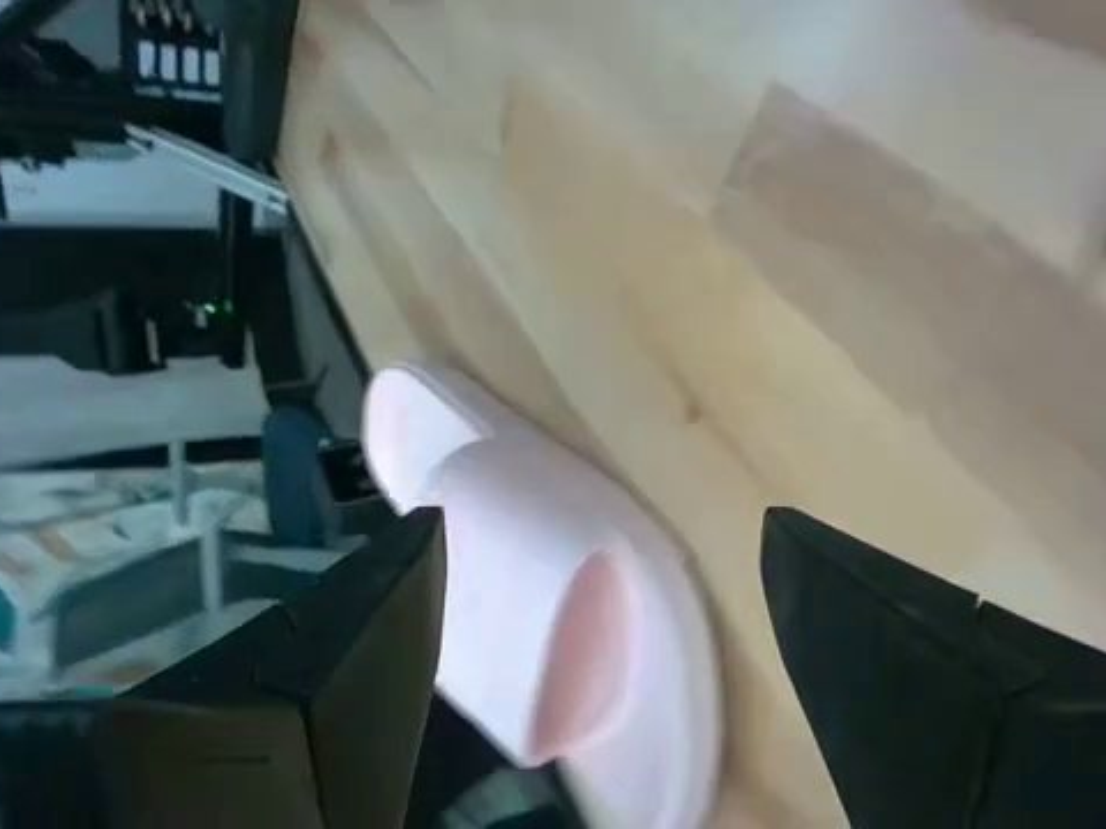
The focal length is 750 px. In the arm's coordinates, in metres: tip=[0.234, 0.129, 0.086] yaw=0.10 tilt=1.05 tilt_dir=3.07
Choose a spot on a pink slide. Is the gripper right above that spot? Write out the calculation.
Pink slide: pixel (556, 622)
Going straight down, the gripper lands at: (1003, 450)
Offset right in the picture ≈ -0.108 m
Offset up in the picture ≈ -0.077 m
Picture right, in the arm's axes = (cos(yaw), sin(yaw)) = (cos(0.10), sin(0.10)) = (0.995, 0.100)
Picture up, in the arm's axes = (-sin(yaw), cos(yaw)) = (-0.100, 0.995)
Move = offset right * picture right + offset up * picture up = -0.108 * (0.995, 0.100) + (-0.077) * (-0.100, 0.995) = (-0.100, -0.087) m
New position = tip + move = (0.234, 0.129) + (-0.100, -0.087) = (0.134, 0.042) m
Length of the move = sqrt((-0.100)^2 + (-0.087)^2) = 0.133 m
Lined up (within 0.02 m)? 0.133 >= 0.02, so no
